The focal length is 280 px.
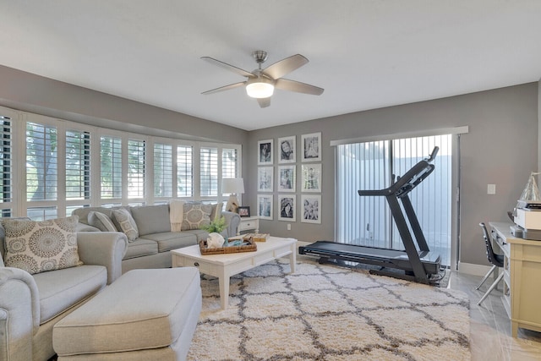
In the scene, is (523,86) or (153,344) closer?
(153,344)

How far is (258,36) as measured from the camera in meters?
2.21

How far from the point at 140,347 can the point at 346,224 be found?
12.2 feet

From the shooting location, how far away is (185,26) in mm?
2084

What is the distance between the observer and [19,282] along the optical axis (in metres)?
1.55

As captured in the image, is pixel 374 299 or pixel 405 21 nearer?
pixel 405 21

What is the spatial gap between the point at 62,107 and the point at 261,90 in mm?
2445

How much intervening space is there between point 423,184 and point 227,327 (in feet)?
10.8

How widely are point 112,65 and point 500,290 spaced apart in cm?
470

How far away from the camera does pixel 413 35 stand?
219 cm

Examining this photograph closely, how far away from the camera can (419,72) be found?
9.59 ft

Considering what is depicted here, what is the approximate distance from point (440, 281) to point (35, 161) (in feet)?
16.2

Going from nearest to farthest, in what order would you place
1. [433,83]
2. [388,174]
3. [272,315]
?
[272,315], [433,83], [388,174]

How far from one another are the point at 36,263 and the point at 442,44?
3.69 metres

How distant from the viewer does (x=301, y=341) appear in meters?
2.04

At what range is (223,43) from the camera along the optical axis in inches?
91.4

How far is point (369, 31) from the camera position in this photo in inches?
84.6

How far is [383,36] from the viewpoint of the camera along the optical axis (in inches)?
87.4

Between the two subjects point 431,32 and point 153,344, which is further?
point 431,32

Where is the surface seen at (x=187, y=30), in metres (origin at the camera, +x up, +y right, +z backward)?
(1.15, -0.64, -2.14)

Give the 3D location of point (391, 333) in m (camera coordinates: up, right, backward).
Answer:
(-1.18, 0.93, -2.15)

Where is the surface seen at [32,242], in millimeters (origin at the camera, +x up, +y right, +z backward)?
(-481, -1856, -2174)

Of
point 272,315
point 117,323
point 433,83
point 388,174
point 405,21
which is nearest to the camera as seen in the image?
point 117,323
